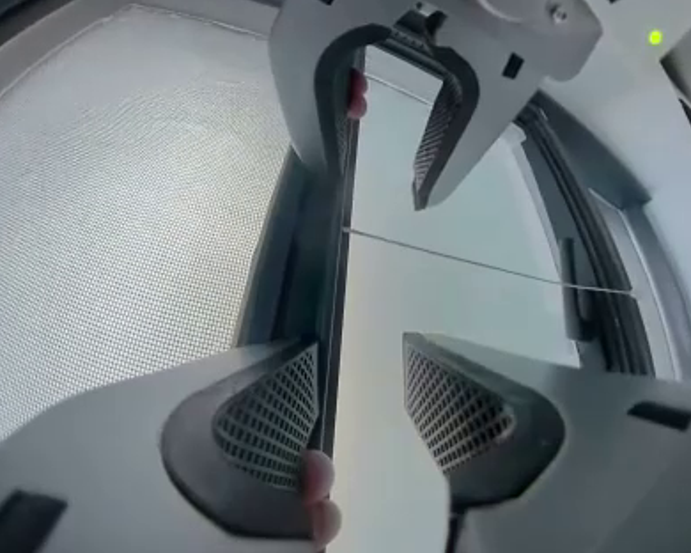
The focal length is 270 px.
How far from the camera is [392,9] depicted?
0.184 ft

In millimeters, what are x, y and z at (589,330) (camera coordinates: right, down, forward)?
(289, 81, 260)

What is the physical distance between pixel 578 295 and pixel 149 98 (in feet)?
1.74

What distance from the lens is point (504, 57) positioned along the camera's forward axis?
6.4 cm

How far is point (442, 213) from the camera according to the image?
274 millimetres

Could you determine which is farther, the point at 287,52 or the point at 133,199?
the point at 133,199

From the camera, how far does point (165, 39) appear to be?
21.7cm

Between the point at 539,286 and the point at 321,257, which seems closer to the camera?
the point at 321,257

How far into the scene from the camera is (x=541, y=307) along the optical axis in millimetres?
279

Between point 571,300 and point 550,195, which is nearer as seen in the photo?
point 571,300

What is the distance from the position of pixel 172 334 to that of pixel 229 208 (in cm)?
9.7

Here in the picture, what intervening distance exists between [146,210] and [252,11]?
33.7 centimetres

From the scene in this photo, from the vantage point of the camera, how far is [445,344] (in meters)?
0.11

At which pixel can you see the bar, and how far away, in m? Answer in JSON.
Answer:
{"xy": [328, 240], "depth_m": 0.132}

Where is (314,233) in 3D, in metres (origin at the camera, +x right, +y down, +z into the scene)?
(-0.016, -0.021, 0.131)

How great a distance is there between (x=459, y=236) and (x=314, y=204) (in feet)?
0.65

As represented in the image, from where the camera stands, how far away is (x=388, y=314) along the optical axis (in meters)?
0.21

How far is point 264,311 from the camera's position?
0.12m
